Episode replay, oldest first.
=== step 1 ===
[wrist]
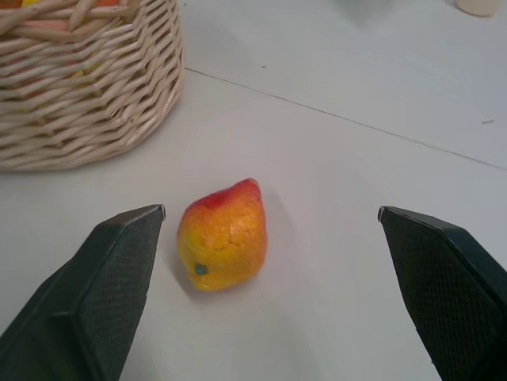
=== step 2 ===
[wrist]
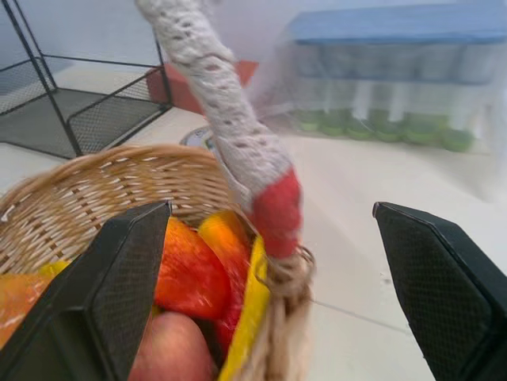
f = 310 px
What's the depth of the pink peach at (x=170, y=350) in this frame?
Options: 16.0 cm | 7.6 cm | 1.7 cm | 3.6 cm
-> 16.0 cm
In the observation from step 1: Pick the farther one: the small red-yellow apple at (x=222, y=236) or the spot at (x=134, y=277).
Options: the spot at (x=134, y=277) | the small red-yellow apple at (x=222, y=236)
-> the small red-yellow apple at (x=222, y=236)
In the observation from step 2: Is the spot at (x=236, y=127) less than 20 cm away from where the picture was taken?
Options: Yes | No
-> Yes
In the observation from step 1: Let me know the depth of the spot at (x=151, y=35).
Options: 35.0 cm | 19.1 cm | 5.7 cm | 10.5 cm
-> 19.1 cm
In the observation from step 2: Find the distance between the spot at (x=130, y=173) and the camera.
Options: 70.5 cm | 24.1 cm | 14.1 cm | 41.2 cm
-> 24.1 cm
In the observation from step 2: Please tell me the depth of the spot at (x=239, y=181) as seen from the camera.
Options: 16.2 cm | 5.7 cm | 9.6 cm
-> 9.6 cm
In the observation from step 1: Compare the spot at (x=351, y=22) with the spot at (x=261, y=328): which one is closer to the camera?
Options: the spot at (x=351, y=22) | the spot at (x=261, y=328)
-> the spot at (x=261, y=328)
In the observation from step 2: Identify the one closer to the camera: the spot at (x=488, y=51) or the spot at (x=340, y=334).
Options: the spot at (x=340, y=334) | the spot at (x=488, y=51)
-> the spot at (x=340, y=334)
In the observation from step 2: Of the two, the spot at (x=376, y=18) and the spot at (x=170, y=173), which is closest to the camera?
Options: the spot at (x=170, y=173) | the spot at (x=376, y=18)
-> the spot at (x=170, y=173)
